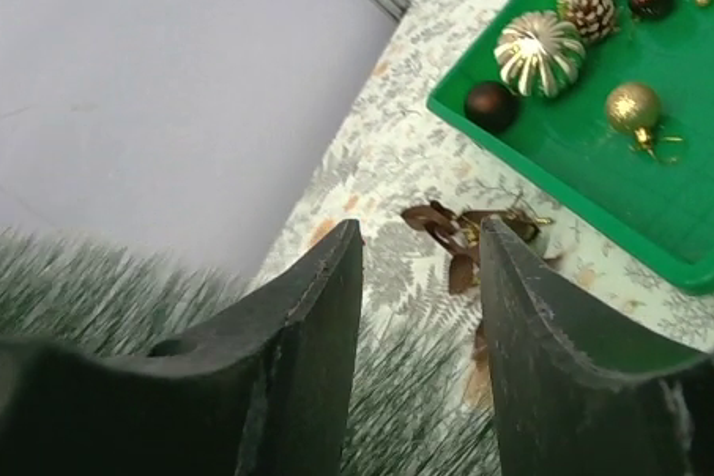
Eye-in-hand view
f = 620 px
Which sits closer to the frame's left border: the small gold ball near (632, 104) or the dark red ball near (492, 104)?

The dark red ball

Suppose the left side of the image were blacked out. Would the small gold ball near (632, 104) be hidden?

No

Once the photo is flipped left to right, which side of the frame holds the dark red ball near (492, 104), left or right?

Left

